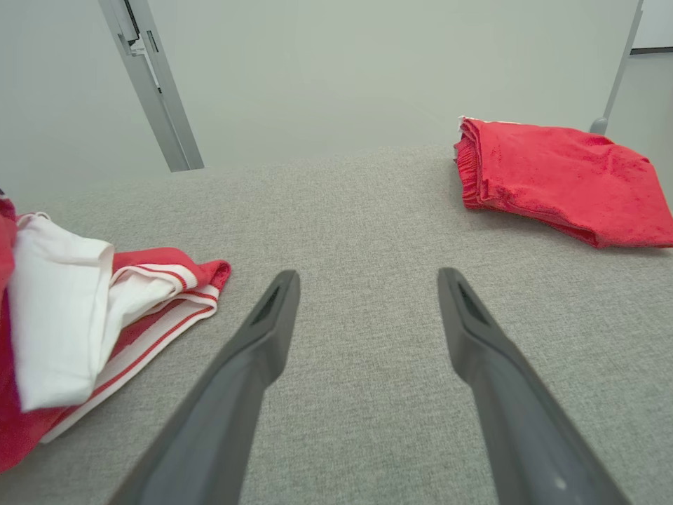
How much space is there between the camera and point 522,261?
0.240 meters

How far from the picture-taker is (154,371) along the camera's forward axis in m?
0.199

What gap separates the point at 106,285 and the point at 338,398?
0.133 metres

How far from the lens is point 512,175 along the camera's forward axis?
0.859ft

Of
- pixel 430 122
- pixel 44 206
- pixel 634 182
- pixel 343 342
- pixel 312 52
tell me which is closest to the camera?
pixel 343 342

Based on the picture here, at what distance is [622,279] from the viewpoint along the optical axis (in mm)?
222

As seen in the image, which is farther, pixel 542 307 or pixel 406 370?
pixel 542 307

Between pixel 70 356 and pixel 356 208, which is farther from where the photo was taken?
pixel 356 208

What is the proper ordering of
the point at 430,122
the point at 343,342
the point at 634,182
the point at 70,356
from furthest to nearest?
the point at 430,122 > the point at 634,182 > the point at 343,342 > the point at 70,356

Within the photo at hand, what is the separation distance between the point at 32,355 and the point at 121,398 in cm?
5.0

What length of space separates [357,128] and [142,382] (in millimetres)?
677

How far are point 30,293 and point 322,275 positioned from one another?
156 millimetres

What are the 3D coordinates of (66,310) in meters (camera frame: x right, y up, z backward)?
(-0.128, -0.028, -0.169)

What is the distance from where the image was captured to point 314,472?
155 millimetres

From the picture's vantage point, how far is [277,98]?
0.707 meters

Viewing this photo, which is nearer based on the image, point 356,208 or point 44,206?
point 356,208

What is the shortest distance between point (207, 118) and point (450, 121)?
52.3cm

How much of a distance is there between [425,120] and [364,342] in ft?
2.248

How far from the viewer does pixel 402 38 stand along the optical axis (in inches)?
26.16

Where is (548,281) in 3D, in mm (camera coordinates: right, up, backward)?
(143, -20, -225)

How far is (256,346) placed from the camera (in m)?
0.081

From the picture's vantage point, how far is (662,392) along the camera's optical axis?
16.4 cm

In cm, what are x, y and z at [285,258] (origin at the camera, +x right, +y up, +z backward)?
(-3.7, -0.5, -26.2)
